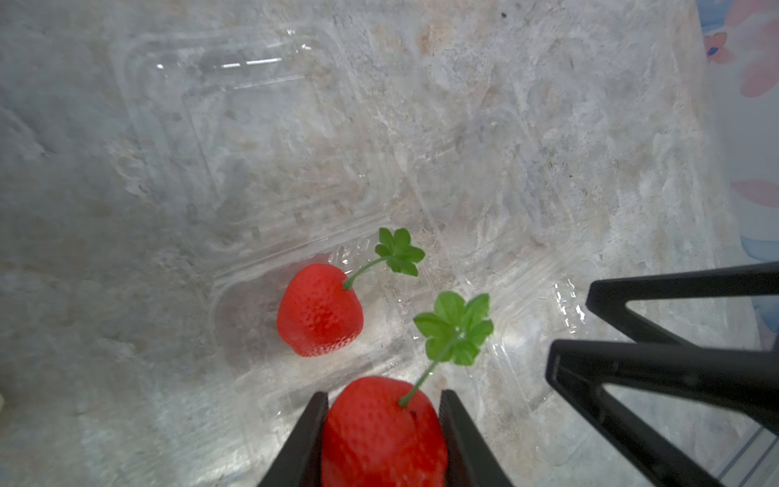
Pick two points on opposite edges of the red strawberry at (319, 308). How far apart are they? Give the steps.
Actual size ~ 4.0 cm
Edge pixels: (277, 330), (354, 291)
Apparent size = sqrt((354 - 277)**2 + (330 - 291)**2) = 86 px
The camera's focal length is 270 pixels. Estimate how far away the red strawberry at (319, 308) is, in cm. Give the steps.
Depth = focal length * actual size / apparent size = 270 * 4.0 / 86 = 12.6 cm
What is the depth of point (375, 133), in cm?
16.8
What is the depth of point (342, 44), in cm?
16.4
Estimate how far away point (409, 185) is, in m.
0.17
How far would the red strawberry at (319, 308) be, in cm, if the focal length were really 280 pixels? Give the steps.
Depth = focal length * actual size / apparent size = 280 * 4.0 / 86 = 13.0 cm
